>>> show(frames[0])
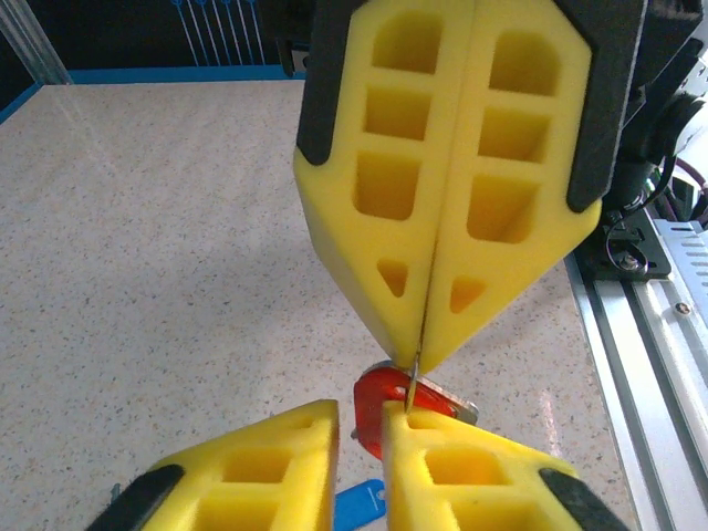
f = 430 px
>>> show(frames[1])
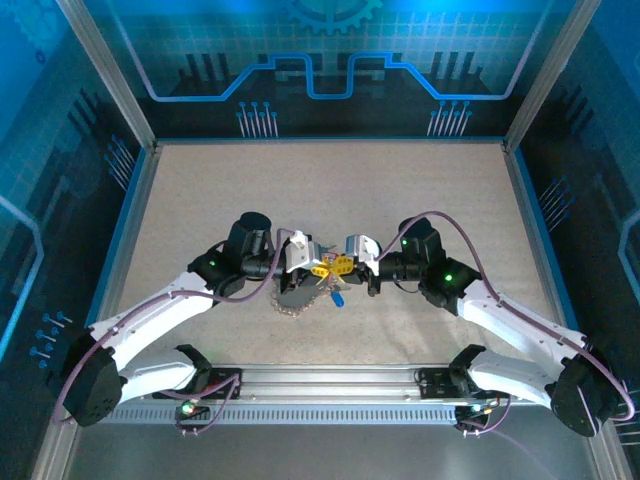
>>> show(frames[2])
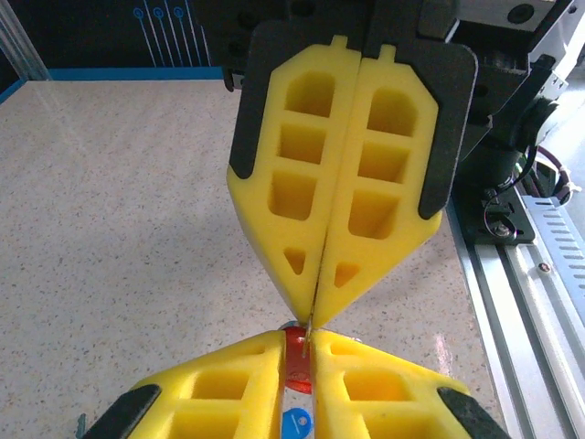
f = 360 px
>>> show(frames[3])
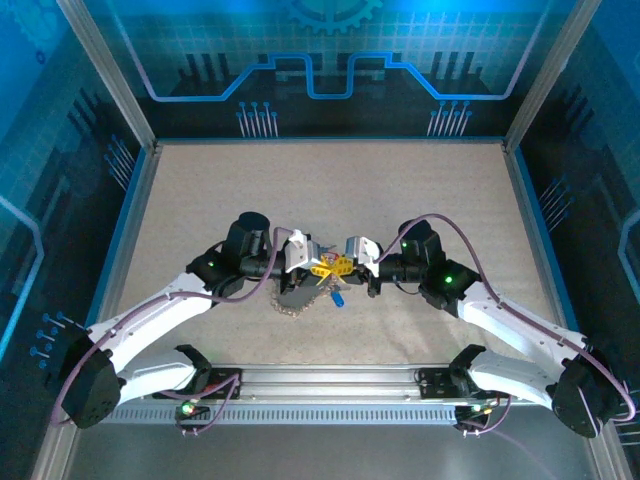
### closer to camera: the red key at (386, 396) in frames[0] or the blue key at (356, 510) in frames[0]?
the red key

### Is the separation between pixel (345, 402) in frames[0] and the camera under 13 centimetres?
nope

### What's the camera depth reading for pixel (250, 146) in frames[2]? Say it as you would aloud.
eight centimetres

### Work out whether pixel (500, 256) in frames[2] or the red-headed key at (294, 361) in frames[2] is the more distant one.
pixel (500, 256) in frames[2]

